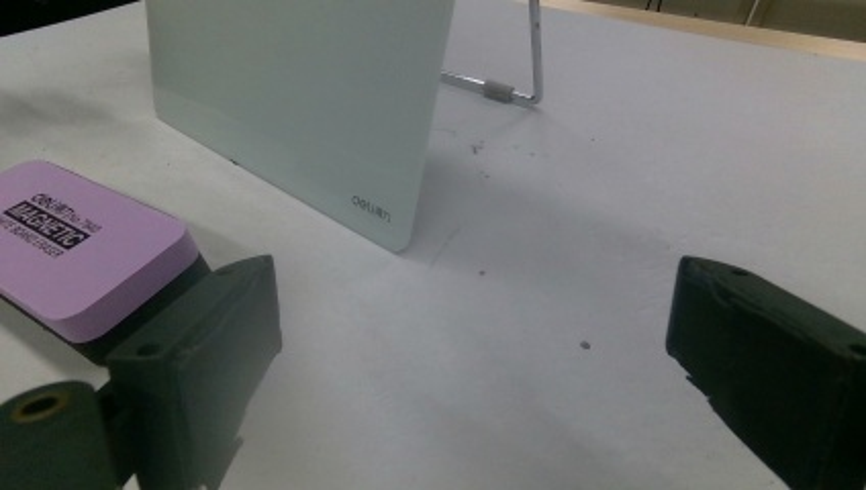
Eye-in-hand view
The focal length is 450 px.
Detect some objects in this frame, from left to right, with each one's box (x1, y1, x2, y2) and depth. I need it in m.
purple magnetic whiteboard eraser: [0, 161, 200, 345]; 0.151 m
small white whiteboard: [145, 0, 453, 251]; 0.183 m

